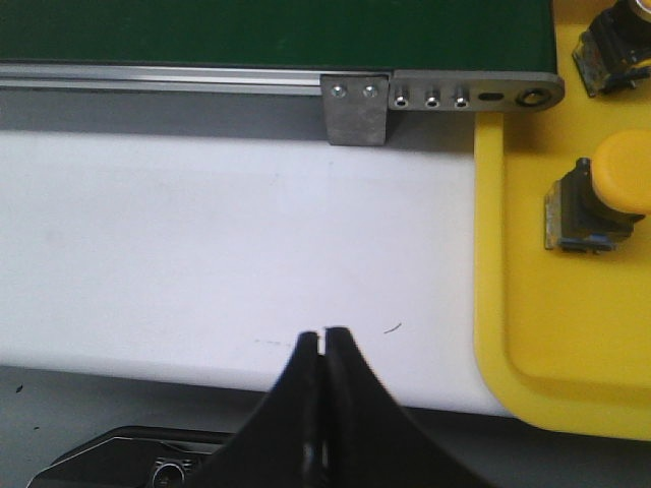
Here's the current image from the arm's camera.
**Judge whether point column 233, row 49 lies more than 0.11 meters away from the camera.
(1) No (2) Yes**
2

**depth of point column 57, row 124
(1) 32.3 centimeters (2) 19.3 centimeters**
1

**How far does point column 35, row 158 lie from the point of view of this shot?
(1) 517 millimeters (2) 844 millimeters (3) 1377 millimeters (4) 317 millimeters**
4

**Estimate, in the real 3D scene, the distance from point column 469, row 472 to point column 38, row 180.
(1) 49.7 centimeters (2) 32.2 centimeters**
2

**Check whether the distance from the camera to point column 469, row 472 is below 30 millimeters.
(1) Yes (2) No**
2

